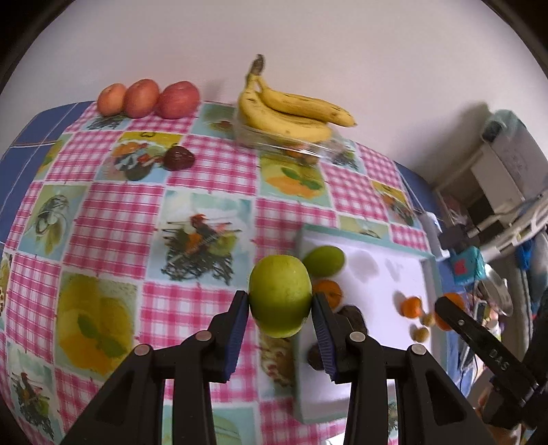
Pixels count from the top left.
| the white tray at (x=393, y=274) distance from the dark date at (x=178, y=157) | 35.5 centimeters |
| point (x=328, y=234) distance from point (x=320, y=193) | 8.1 centimeters |
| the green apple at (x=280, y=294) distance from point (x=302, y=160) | 28.3 centimeters |
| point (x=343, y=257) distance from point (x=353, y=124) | 24.8 centimeters |
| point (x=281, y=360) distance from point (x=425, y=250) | 36.1 centimeters |
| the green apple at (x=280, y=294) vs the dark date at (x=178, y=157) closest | The green apple |
